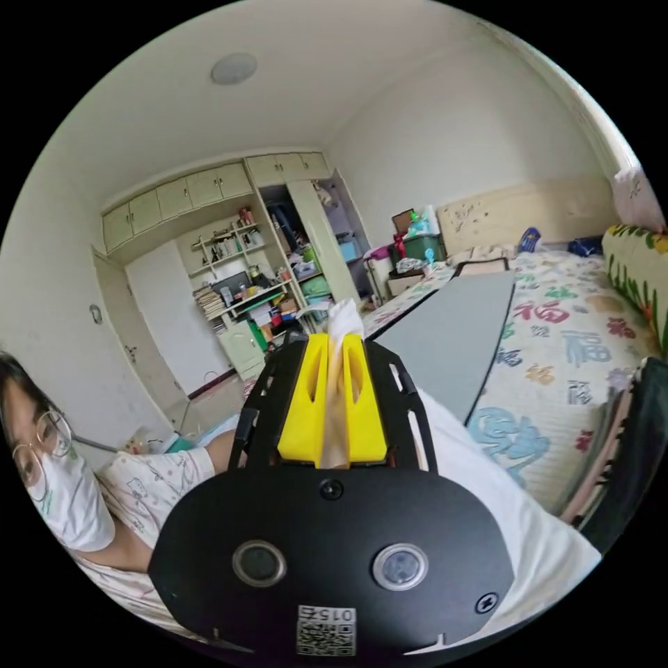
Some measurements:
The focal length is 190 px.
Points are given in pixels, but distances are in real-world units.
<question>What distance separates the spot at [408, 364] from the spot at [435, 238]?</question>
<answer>About 109.1 inches, straight-line.</answer>
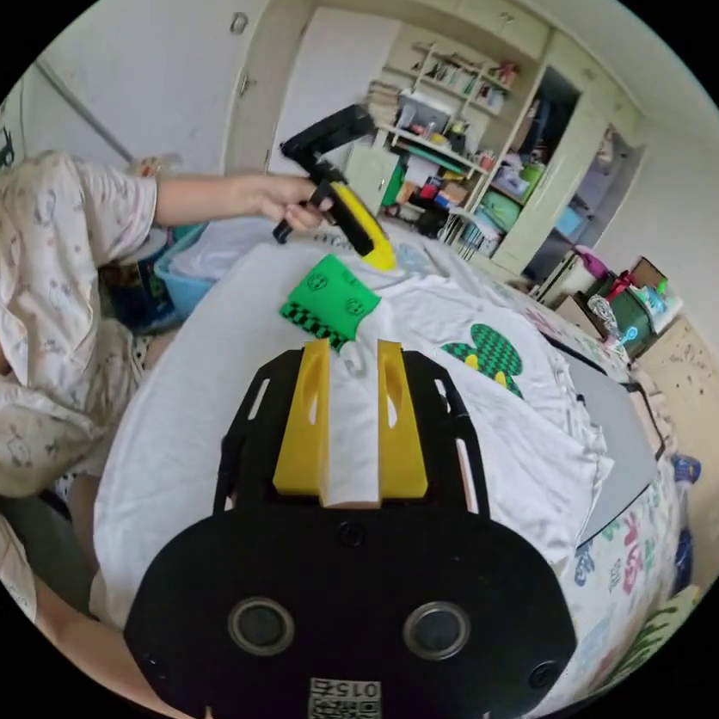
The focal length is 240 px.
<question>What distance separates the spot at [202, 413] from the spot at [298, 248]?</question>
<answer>About 18.6 inches, straight-line.</answer>
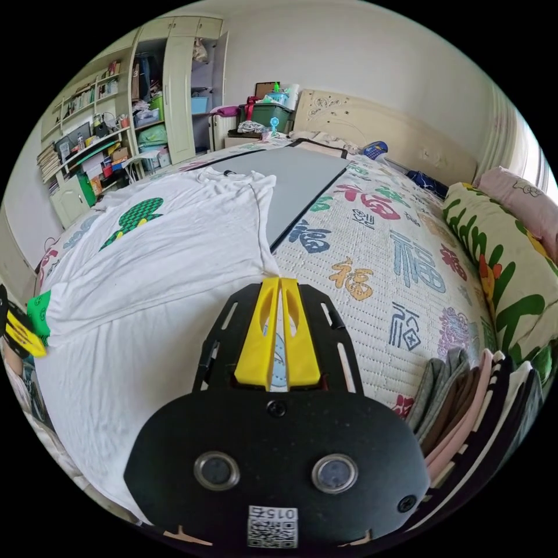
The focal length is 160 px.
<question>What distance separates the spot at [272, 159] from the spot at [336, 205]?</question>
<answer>About 24.3 inches, straight-line.</answer>
